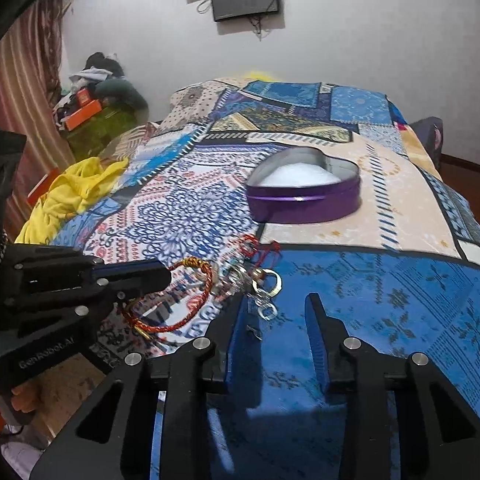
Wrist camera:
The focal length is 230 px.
the purple heart tin_width = 93 millimeters
depth of the purple heart tin = 172 millimeters
camera-nearest of the yellow garment at column 84, row 182 and the patchwork blue cloth at column 353, row 105 = The yellow garment
camera range to the bedspread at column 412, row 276 = 127 millimeters
